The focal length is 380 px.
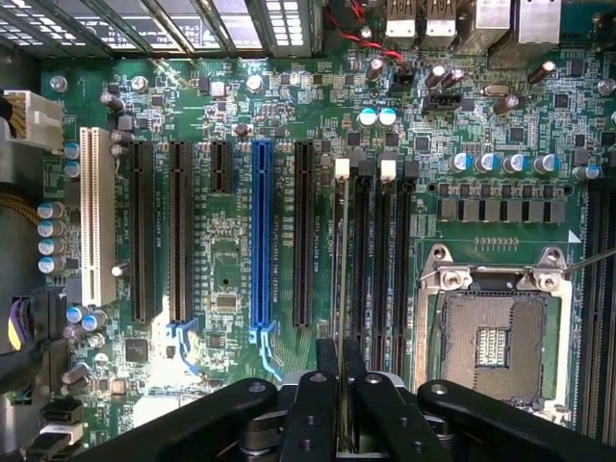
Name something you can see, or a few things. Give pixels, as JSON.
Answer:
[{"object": "ram", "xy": [341, 289]}]

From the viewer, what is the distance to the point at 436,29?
168 millimetres

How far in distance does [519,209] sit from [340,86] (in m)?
0.105

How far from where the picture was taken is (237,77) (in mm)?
188

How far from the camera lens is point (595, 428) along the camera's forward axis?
0.189 metres

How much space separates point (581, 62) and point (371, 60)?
10.1 centimetres

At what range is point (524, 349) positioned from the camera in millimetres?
188

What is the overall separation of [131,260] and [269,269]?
2.67 inches

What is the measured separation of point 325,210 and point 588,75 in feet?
0.469

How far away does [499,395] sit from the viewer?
189 mm

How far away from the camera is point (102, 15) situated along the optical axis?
5.96 inches

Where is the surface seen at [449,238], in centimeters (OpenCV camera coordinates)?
(7.0, 0.1, 18.8)

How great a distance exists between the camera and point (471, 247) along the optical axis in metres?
0.187

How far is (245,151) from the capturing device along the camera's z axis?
0.190 m

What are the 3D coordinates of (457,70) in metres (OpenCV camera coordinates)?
(0.069, -0.075, 0.172)
